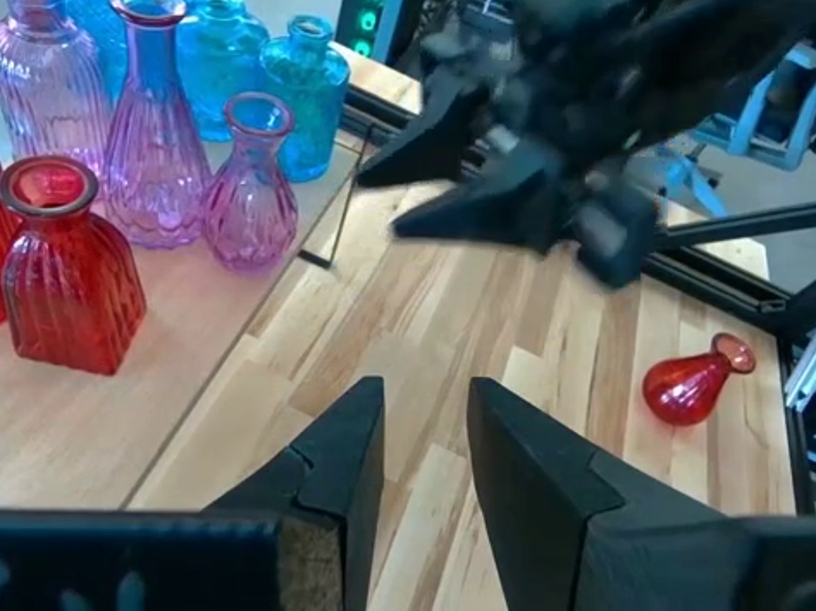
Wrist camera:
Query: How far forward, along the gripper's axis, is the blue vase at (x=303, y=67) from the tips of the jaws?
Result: 11.9 inches.
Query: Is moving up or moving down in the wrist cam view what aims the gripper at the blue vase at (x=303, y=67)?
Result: Up.
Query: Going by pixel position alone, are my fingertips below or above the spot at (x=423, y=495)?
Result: Above.
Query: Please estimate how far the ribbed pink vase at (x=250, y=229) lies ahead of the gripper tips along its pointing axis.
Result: 9.1 inches.
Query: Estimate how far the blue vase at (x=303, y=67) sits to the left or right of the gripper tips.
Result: Left by 2.5 inches.
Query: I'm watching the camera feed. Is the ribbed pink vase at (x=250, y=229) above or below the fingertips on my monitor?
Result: Above.
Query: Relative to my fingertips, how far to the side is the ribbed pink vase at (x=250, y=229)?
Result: Left by 3.5 inches.
